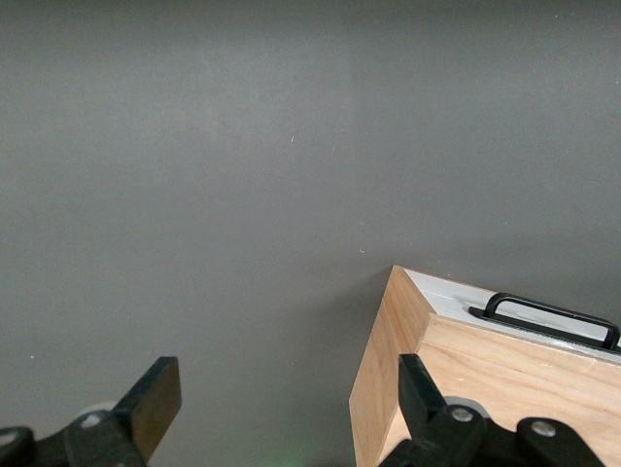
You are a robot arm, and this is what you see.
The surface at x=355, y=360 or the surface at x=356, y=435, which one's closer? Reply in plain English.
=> Looking at the surface at x=356, y=435 and the surface at x=355, y=360, the camera sits closer to the surface at x=356, y=435.
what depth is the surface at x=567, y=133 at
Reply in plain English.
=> The range from the camera to the surface at x=567, y=133 is 563 mm.
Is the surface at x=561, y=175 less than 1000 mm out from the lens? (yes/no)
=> Yes.
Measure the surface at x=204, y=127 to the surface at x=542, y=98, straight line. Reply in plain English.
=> A straight line from the surface at x=204, y=127 to the surface at x=542, y=98 would be 509 mm long.
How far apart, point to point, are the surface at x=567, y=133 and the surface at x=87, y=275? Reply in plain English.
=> The direct distance between the surface at x=567, y=133 and the surface at x=87, y=275 works out to 792 mm.
